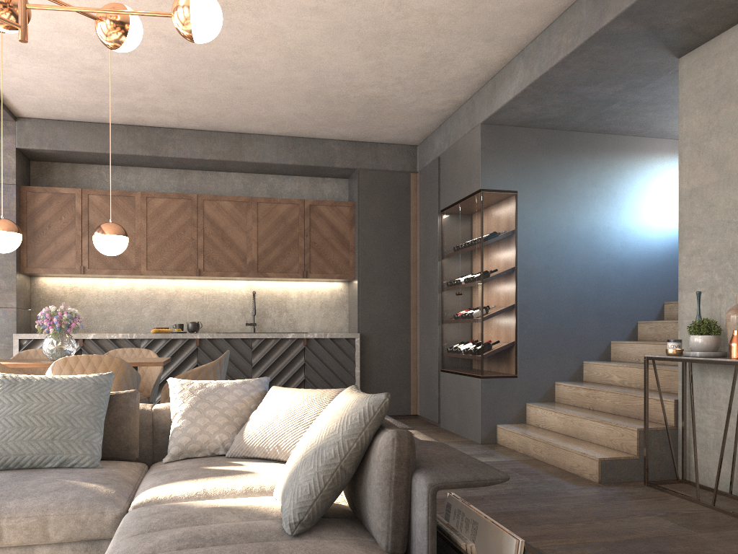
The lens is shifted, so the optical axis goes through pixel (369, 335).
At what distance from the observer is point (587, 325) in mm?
5716

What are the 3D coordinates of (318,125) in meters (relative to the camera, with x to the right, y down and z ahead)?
(-0.51, -2.12, 6.45)

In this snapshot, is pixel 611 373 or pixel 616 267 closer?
pixel 611 373

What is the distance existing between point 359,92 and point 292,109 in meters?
0.76

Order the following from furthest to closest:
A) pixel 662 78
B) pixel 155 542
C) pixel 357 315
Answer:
pixel 357 315
pixel 662 78
pixel 155 542

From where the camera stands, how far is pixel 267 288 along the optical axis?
7226 millimetres

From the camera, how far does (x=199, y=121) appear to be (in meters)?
6.32

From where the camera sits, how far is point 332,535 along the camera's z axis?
73.7 inches

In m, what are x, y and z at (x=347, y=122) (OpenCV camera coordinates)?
(-0.21, -2.12, 6.36)

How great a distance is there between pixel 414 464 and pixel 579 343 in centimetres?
427

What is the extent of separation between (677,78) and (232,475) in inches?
161

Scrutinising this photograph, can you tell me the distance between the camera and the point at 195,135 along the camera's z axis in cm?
656

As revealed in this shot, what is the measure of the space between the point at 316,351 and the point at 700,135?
411 centimetres

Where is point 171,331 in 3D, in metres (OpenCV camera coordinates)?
(-2.08, -0.04, 6.71)

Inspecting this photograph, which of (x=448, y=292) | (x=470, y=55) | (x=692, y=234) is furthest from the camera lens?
(x=448, y=292)

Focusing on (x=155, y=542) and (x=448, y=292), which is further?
(x=448, y=292)

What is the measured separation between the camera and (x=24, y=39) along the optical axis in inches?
93.5

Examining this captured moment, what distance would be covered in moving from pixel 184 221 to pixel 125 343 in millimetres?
1406

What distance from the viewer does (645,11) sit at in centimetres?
355

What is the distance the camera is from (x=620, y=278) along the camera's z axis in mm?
5795

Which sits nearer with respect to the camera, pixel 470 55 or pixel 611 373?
pixel 470 55

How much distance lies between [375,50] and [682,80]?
6.98ft

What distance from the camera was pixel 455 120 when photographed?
6.02 metres
